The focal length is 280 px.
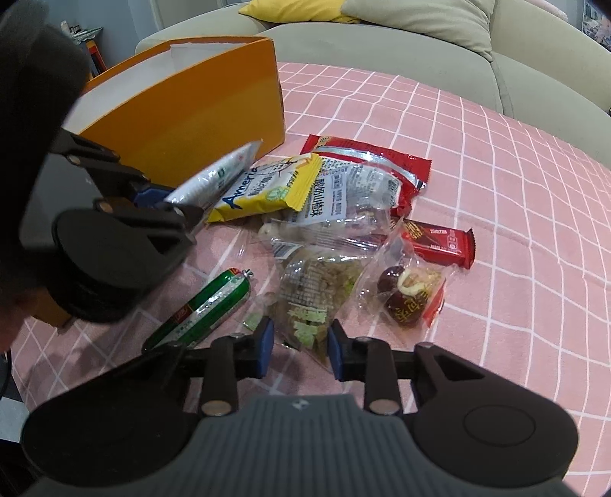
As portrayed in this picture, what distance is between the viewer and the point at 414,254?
0.166 m

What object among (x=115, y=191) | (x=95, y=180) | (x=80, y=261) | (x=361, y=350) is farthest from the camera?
(x=115, y=191)

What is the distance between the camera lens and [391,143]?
0.266 metres

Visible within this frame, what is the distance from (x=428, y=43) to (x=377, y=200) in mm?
629

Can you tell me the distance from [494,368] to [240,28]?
0.997 metres

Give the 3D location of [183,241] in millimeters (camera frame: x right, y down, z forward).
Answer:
(-56, -8, 128)

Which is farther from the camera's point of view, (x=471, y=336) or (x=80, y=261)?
(x=471, y=336)

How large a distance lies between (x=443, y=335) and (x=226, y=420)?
149 millimetres

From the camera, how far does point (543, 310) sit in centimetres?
15.4

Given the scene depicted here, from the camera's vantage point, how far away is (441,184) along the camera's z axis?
0.230m

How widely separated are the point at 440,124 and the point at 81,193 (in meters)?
0.352

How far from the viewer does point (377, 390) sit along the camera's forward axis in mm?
63

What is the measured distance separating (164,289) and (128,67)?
0.983 feet

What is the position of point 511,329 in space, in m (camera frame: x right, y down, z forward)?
(0.143, 0.049, 0.151)

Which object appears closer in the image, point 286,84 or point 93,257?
point 93,257

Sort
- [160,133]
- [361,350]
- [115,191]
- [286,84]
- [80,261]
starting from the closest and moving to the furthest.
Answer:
1. [80,261]
2. [361,350]
3. [115,191]
4. [160,133]
5. [286,84]

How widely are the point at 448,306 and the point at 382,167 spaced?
116 millimetres

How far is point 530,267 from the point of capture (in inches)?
6.88

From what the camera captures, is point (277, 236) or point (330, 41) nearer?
point (277, 236)

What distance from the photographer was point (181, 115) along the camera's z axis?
17.4cm

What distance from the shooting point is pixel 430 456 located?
39mm

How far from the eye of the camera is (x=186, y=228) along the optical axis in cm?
15.0

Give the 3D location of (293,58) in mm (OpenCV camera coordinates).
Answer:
(-17, -389, 463)
